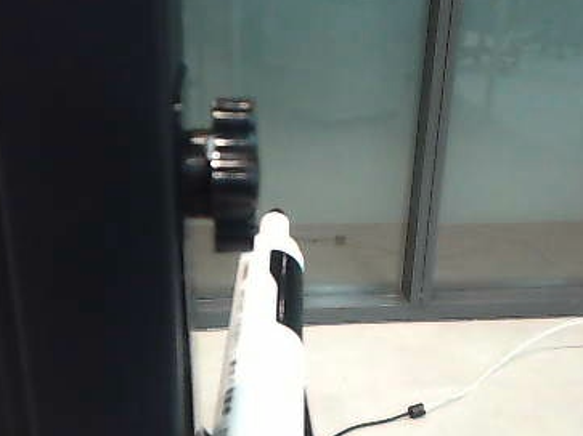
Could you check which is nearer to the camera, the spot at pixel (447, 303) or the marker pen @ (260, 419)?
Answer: the marker pen @ (260, 419)
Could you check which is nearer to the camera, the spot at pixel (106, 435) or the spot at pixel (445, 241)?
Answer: the spot at pixel (106, 435)
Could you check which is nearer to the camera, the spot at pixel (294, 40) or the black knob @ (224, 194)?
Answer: the black knob @ (224, 194)
